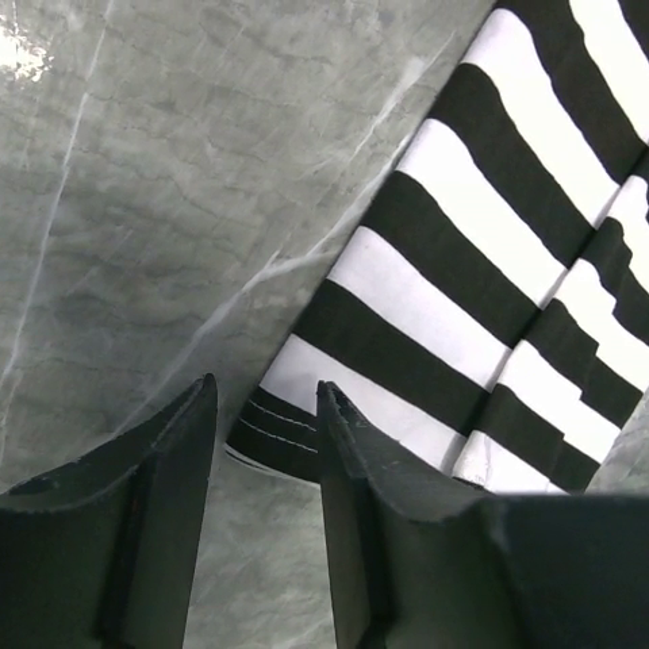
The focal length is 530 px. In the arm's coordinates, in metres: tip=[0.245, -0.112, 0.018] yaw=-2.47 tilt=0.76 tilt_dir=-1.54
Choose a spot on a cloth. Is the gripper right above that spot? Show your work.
Cloth: at (525, 271)
Spot straight below the gripper: (247, 378)
Error right in the image ≈ 0.113 m
Error up in the image ≈ 0.023 m
Image right, in the arm's axes = (cos(yaw), sin(yaw)) = (cos(-2.47), sin(-2.47)) = (-0.783, -0.622)
Image up, in the arm's axes = (-sin(yaw), cos(yaw)) = (0.622, -0.783)
Move = error right × image right + error up × image up = 0.113 × (-0.783, -0.622) + 0.023 × (0.622, -0.783) = (-0.074, -0.088) m
New position = tip + move = (0.245, -0.112) + (-0.074, -0.088) = (0.171, -0.200) m
Length of the move = √((-0.074)² + (-0.088)²) = 0.115 m
Lined up (within 0.02 m)? 0.115 ≥ 0.02, so no
